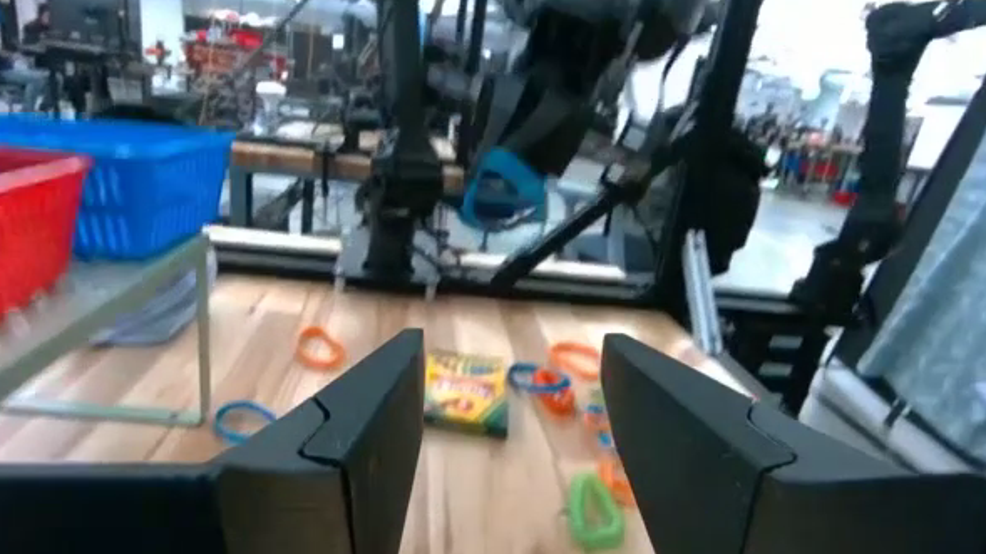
Is the blue basket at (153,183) left or right of the robot hand?

left

What's the z-distance of the blue basket from the camera in inches? Leave out the unit.

10.9

